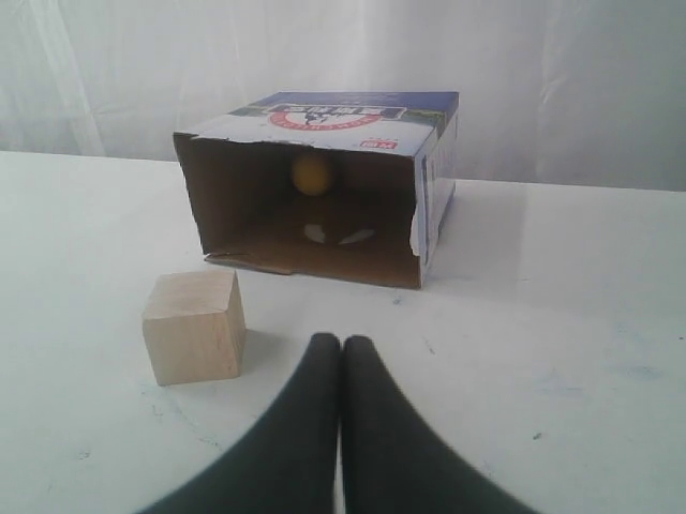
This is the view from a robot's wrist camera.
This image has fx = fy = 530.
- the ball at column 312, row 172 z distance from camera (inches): 25
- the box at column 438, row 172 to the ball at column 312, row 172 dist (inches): 7
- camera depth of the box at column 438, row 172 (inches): 20
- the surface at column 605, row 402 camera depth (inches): 13
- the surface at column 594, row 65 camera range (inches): 24
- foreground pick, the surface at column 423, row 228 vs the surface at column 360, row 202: surface at column 423, row 228
